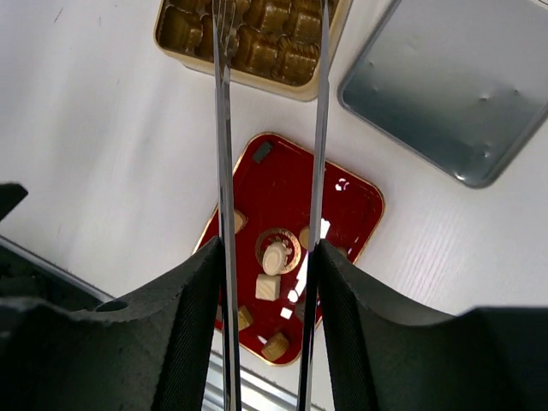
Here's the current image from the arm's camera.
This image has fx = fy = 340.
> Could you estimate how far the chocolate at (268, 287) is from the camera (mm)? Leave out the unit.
384
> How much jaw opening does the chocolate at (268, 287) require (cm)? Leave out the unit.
2.8
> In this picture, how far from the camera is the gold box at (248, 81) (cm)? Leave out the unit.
35.7
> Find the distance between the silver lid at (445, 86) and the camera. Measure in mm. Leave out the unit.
340
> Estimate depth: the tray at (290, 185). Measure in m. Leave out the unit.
0.384
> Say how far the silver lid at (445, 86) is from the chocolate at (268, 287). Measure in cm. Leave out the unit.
28.6
